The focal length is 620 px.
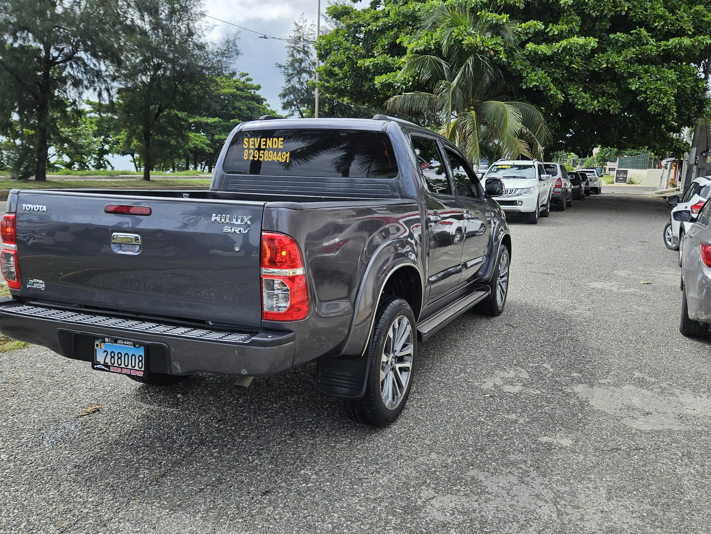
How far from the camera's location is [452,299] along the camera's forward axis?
5400 mm

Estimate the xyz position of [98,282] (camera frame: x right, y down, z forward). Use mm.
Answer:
(-1321, 80, 3267)

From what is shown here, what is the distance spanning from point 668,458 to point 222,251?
8.81 feet

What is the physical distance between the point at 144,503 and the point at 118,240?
1281 mm

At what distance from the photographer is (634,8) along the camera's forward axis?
20.9 m

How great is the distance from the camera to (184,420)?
12.8 ft

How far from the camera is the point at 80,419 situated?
3.93 meters

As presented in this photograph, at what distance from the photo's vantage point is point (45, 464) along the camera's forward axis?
335cm

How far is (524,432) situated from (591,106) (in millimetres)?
19455

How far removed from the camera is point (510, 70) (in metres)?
21.0

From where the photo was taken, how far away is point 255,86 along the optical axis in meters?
58.5

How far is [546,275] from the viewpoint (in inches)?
357

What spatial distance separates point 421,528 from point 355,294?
1.22 m

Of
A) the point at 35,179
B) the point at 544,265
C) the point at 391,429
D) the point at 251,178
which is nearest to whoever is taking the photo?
the point at 391,429

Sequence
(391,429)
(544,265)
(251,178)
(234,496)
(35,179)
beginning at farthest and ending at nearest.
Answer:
(35,179) > (544,265) > (251,178) > (391,429) > (234,496)

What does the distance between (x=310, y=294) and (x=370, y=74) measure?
24034 millimetres

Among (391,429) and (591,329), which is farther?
(591,329)

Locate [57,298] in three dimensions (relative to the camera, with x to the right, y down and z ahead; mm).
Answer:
(-1601, 169, 3418)

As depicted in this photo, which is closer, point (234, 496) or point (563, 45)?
point (234, 496)

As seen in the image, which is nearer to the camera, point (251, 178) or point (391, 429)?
point (391, 429)

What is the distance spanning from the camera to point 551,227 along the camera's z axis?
16527 mm

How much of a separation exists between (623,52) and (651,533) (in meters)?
21.2

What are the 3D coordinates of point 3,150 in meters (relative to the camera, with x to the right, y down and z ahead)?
(-16.50, -5.48, 30.02)
